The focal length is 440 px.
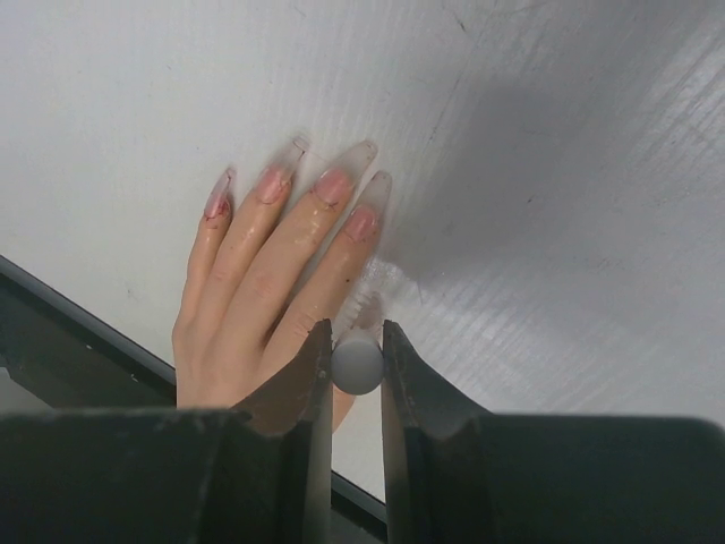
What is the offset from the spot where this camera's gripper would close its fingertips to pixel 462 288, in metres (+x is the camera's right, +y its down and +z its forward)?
(0.035, -0.014, 0.000)

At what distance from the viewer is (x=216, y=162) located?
165 mm

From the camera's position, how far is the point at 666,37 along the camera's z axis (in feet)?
0.312

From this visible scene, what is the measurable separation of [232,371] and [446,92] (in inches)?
5.02

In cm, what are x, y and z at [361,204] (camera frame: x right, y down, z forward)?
(-0.1, -2.4, 14.5)

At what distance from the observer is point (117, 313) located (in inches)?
10.14

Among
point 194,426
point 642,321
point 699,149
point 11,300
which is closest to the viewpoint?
point 194,426

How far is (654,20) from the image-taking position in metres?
0.095

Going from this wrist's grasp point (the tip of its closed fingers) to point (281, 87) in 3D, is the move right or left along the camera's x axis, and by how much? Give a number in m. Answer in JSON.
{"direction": "left", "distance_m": 0.025}

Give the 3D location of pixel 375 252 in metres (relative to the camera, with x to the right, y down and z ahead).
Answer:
(0.004, -0.009, 0.156)

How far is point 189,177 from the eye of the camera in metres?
0.175

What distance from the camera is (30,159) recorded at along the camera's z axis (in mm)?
213

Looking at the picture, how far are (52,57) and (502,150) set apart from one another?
6.92 inches

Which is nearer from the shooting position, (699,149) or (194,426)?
(194,426)

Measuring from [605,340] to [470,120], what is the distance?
0.080 meters

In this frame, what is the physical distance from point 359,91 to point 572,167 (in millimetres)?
63

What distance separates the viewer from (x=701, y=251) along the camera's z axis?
11.4 cm

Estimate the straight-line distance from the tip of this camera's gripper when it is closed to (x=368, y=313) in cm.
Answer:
2.4

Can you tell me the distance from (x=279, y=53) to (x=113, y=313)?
0.197m

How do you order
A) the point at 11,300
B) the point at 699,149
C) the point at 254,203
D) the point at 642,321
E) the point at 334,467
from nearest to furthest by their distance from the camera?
the point at 699,149 → the point at 642,321 → the point at 254,203 → the point at 334,467 → the point at 11,300

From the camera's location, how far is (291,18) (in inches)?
4.95

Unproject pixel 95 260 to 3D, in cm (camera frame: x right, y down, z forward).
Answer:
(-14.5, -1.0, 23.6)

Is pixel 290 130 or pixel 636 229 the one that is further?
pixel 290 130

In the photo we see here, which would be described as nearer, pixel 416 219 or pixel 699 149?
pixel 699 149

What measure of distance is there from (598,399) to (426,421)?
0.109 m

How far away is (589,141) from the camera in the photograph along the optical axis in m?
0.111

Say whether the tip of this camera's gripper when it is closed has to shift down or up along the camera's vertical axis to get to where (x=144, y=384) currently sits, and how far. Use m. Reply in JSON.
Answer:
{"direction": "down", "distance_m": 0.053}
